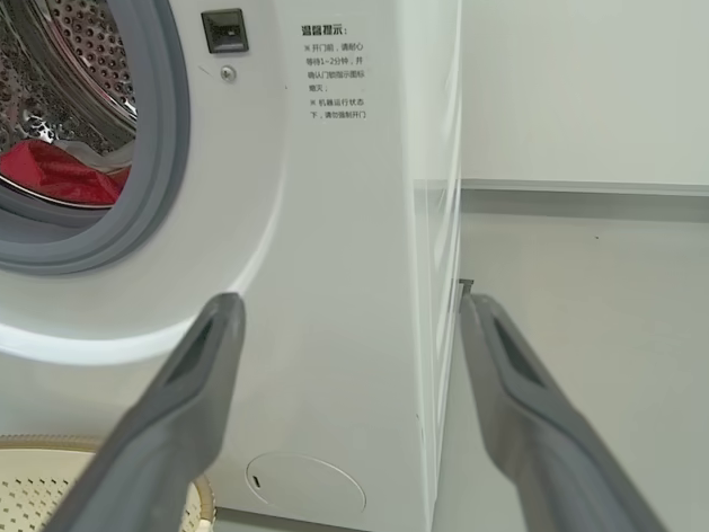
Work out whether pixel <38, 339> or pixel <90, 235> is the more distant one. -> Pixel <38, 339>
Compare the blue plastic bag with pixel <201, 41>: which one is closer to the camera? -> I don't see any blue plastic bag in this image.
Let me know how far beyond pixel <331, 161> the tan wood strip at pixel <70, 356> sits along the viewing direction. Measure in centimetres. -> I can't tell, because I don't see any tan wood strip.
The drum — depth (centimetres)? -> Around 67.7 cm
